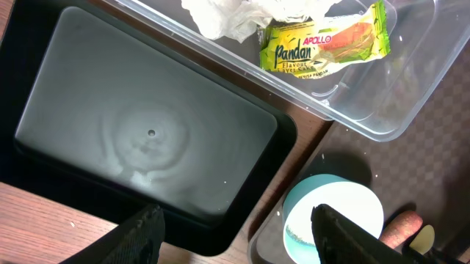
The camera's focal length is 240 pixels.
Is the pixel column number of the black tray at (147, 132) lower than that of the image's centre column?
Yes

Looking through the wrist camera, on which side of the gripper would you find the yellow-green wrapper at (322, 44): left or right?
Right

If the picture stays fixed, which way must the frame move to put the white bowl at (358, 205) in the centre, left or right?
Right

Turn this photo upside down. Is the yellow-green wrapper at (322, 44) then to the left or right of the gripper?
Left

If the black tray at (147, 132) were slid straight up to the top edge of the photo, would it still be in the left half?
Yes

